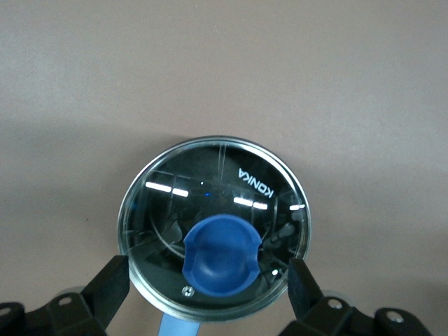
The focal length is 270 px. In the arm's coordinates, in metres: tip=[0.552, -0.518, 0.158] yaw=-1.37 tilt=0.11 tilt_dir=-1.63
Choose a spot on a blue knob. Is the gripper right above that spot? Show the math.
Blue knob: at (221, 255)
Going straight down, the gripper lands at: (207, 259)
Error right in the image ≈ 0.010 m
Error up in the image ≈ 0.002 m
Image right, in the arm's axes = (cos(yaw), sin(yaw)) = (cos(-1.37), sin(-1.37)) = (0.199, -0.980)
Image up, in the arm's axes = (-sin(yaw), cos(yaw)) = (0.980, 0.199)
Move = error right × image right + error up × image up = 0.010 × (0.199, -0.980) + 0.002 × (0.980, 0.199) = (0.004, -0.009) m
Target = tip + move = (0.552, -0.518) + (0.004, -0.009) = (0.556, -0.527) m
Distance to move = √(0.004² + (-0.009)²) = 0.010 m
Lined up (within 0.02 m)? 0.010 < 0.02, so yes
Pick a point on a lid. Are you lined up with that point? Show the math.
Lid: at (214, 238)
Going straight down, the gripper lands at: (207, 259)
Error right in the image ≈ 0.005 m
Error up in the image ≈ 0.014 m
Image right, in the arm's axes = (cos(yaw), sin(yaw)) = (cos(-1.37), sin(-1.37)) = (0.199, -0.980)
Image up, in the arm's axes = (-sin(yaw), cos(yaw)) = (0.980, 0.199)
Move = error right × image right + error up × image up = 0.005 × (0.199, -0.980) + 0.014 × (0.980, 0.199) = (0.015, -0.002) m
Target = tip + move = (0.552, -0.518) + (0.015, -0.002) = (0.567, -0.520) m
Distance to move = √(0.015² + (-0.002)²) = 0.015 m
Lined up (within 0.02 m)? 0.015 < 0.02, so yes
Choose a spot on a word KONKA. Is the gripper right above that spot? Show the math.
Word KONKA: at (256, 184)
Going straight down, the gripper lands at: (207, 259)
Error right in the image ≈ 0.044 m
Error up in the image ≈ 0.042 m
Image right, in the arm's axes = (cos(yaw), sin(yaw)) = (cos(-1.37), sin(-1.37)) = (0.199, -0.980)
Image up, in the arm's axes = (-sin(yaw), cos(yaw)) = (0.980, 0.199)
Move = error right × image right + error up × image up = 0.044 × (0.199, -0.980) + 0.042 × (0.980, 0.199) = (0.050, -0.035) m
Target = tip + move = (0.552, -0.518) + (0.050, -0.035) = (0.602, -0.553) m
Distance to move = √(0.050² + (-0.035)²) = 0.061 m
Lined up (within 0.02 m)? 0.061 ≥ 0.02, so no
